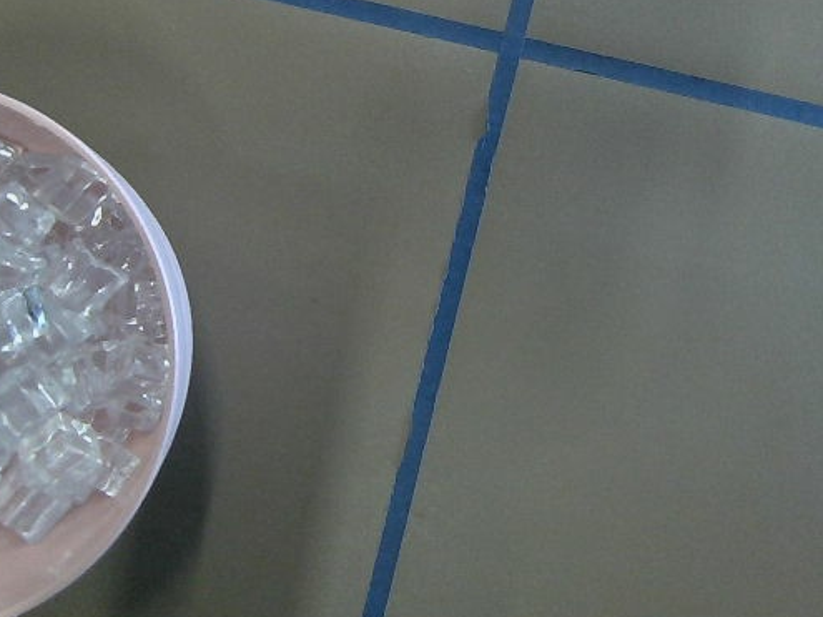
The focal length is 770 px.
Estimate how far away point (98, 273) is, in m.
0.319
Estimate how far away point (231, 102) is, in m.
0.368
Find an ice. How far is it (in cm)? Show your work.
Position in the image: (34, 363)
Endpoints: (33, 152), (33, 541)
Apparent size = 541 − 152 = 389 px
Physical size ≈ 16.1 cm
Depth = focal length × physical size / apparent size = 770 × 16.1 / 389 = 31.9 cm
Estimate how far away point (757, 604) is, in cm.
36.0
